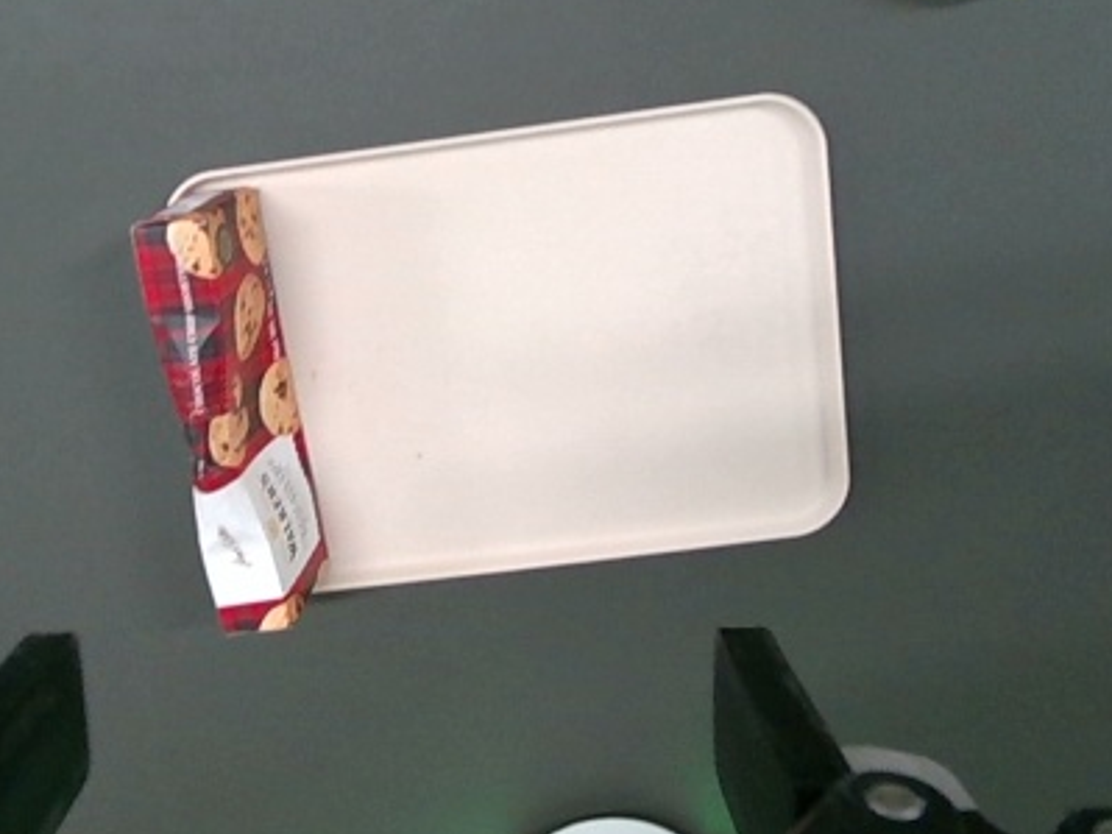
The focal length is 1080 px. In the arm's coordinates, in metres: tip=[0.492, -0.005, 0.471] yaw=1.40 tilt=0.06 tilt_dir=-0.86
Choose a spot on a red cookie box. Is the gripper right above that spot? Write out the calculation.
Red cookie box: pixel (199, 246)
Spot straight below the gripper: (476, 207)
Error right in the picture: about -0.138 m
Error up in the picture: about -0.009 m
Picture right, in the arm's axes = (cos(yaw), sin(yaw)) = (cos(1.40), sin(1.40)) = (0.170, 0.985)
Picture up, in the arm's axes = (-sin(yaw), cos(yaw)) = (-0.985, 0.170)
Move = error right * picture right + error up * picture up = -0.138 * (0.170, 0.985) + (-0.009) * (-0.985, 0.170) = (-0.015, -0.137) m
Goal = tip + move = (0.492, -0.005) + (-0.015, -0.137) = (0.477, -0.142) m
Length of the move = sqrt((-0.015)^2 + (-0.137)^2) = 0.138 m
Lined up (within 0.02 m)? 0.138 >= 0.02, so no
